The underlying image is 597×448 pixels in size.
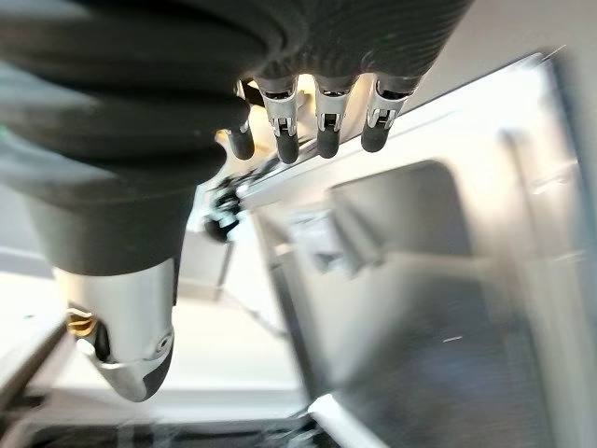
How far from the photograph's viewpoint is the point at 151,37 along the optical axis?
4.3 cm

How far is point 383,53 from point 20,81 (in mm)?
75

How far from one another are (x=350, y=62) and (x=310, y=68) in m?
0.011

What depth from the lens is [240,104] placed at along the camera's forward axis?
0.062 metres

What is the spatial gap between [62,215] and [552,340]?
0.897ft

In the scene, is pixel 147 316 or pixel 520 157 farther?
pixel 520 157

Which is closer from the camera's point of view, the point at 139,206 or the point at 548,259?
the point at 139,206

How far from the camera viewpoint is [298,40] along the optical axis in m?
0.064

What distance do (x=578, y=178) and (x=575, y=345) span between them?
10.7cm

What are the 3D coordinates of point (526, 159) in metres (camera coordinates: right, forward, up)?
(0.149, 0.181, 0.049)

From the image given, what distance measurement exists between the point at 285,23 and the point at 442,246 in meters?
0.240

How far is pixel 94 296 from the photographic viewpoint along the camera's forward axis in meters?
0.074

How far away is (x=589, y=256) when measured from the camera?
0.170m

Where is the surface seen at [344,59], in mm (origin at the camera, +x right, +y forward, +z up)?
(15, 75, 45)

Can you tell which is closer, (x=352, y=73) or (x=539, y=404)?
(x=352, y=73)

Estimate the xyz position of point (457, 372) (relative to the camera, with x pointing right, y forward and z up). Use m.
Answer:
(0.159, 0.271, -0.123)

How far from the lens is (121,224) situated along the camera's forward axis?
0.062m

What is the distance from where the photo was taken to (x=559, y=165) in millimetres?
170

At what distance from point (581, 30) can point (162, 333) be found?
24.3 centimetres

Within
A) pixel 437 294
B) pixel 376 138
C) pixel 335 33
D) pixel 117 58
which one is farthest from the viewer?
pixel 437 294

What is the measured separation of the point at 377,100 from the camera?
133 mm

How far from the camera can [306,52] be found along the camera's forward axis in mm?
71

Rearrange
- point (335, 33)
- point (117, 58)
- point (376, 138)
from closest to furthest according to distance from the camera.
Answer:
1. point (117, 58)
2. point (335, 33)
3. point (376, 138)
